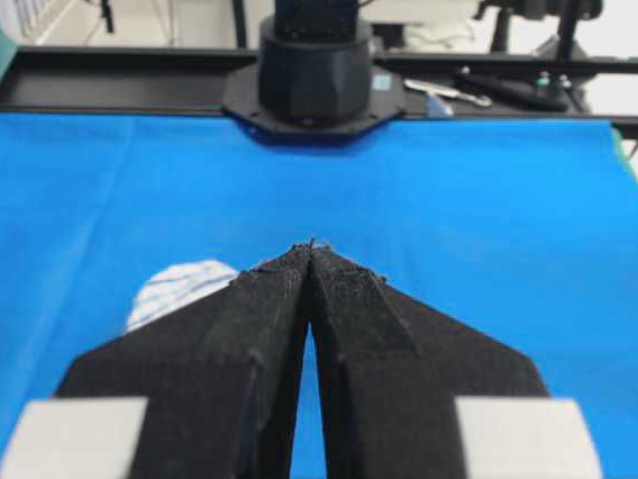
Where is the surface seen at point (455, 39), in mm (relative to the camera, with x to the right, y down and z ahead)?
(519, -759, 2732)

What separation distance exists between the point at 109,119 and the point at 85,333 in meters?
0.700

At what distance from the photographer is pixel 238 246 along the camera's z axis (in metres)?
0.596

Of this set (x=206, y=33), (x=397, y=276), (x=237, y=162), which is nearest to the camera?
(x=397, y=276)

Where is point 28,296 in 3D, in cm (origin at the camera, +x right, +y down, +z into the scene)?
(-22.0, 4.3, 53.6)

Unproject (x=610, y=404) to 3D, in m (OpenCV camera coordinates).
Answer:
(0.037, 0.021, 0.091)

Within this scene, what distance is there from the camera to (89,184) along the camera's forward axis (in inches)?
26.42

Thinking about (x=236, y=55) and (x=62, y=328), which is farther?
(x=236, y=55)

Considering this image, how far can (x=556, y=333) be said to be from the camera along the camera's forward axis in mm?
107

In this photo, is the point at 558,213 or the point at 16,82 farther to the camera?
the point at 16,82

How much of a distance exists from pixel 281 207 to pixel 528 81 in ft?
1.443

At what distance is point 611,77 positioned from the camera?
93.4 cm

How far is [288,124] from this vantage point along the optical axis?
752 mm

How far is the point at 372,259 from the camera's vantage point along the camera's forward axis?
58.8 cm

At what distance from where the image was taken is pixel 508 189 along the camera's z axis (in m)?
0.681

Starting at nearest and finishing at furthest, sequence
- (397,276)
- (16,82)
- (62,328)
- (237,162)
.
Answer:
(62,328), (397,276), (237,162), (16,82)

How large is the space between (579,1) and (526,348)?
0.887m

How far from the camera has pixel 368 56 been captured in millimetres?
767

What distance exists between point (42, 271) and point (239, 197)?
0.187 m

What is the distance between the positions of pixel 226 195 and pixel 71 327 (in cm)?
55.5

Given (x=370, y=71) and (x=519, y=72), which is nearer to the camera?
(x=370, y=71)

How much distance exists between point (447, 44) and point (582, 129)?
200.8 cm

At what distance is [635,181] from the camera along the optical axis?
69.7 centimetres
